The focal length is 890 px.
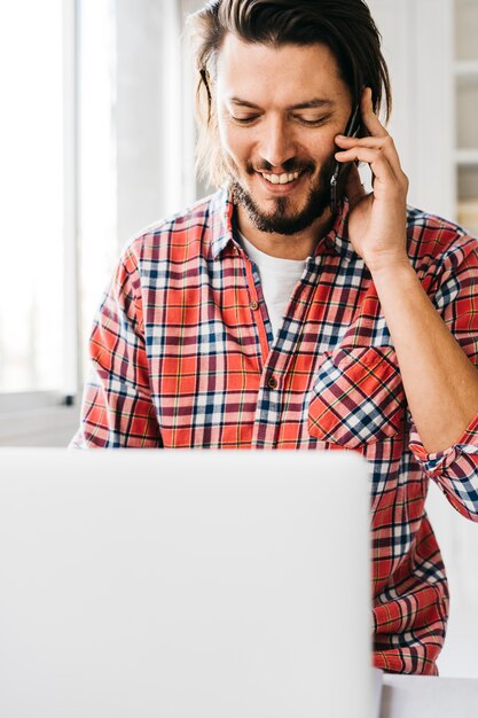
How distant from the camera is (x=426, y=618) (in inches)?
45.3

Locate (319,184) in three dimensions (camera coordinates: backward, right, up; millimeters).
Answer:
(-1229, 110, 241)

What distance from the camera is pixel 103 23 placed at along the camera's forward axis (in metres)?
2.35

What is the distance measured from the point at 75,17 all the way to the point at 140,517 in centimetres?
186

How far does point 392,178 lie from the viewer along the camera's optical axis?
3.91 feet

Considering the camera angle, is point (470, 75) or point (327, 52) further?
point (470, 75)

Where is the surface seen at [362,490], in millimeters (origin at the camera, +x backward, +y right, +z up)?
(-487, 67, -71)

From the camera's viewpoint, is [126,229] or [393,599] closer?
[393,599]

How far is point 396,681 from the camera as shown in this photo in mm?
797

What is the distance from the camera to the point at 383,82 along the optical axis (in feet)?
4.30

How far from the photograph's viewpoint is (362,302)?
4.00 feet

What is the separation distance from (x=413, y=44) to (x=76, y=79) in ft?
3.51

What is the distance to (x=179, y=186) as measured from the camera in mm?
2705

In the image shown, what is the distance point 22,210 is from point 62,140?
214mm

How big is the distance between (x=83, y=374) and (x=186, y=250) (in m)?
0.92

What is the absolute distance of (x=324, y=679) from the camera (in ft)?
1.65

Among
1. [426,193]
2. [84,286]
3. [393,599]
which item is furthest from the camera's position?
[426,193]

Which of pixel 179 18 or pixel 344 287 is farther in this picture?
pixel 179 18

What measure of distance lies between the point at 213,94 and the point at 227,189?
0.16 metres

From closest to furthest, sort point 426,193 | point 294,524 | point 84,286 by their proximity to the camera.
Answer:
point 294,524 → point 84,286 → point 426,193

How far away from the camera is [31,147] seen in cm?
197

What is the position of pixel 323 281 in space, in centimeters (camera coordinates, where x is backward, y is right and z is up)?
(-124, 12, 11)

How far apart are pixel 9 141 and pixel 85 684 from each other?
5.06 ft
